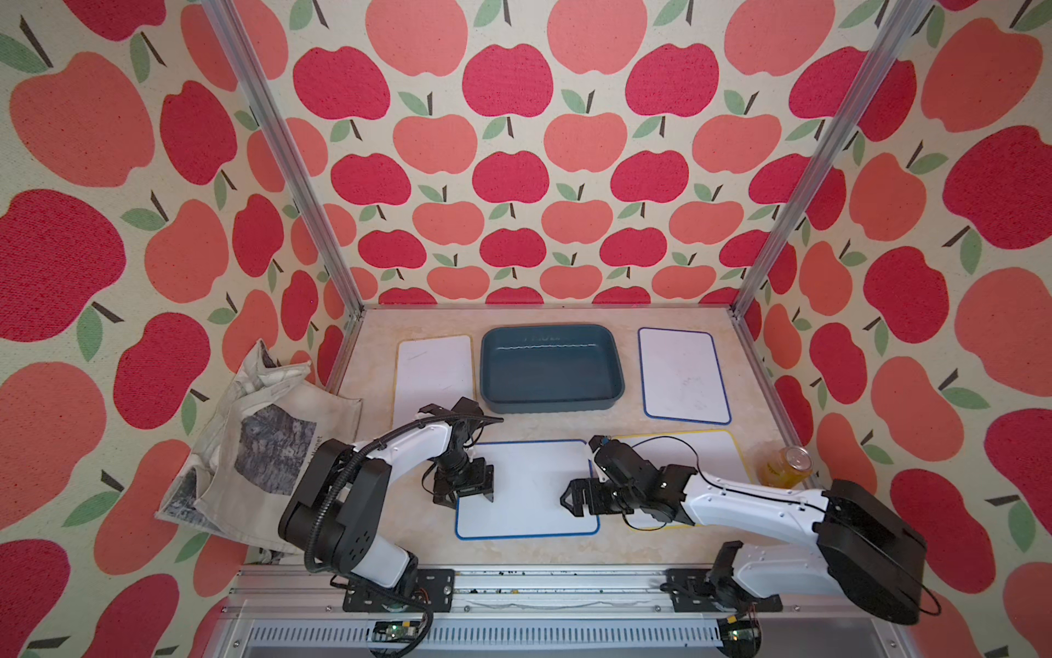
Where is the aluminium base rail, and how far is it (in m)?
(255, 619), 0.729 m
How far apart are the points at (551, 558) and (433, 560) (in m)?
0.234
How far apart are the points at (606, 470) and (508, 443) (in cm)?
32.4
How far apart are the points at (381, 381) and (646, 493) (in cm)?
72.5
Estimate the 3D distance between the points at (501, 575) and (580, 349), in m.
0.592
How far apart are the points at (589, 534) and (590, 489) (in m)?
0.137
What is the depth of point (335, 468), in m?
0.472
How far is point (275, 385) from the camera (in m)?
0.779
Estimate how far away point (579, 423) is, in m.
0.985
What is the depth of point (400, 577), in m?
0.643
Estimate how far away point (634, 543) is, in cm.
81.3
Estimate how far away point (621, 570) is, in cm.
78.8
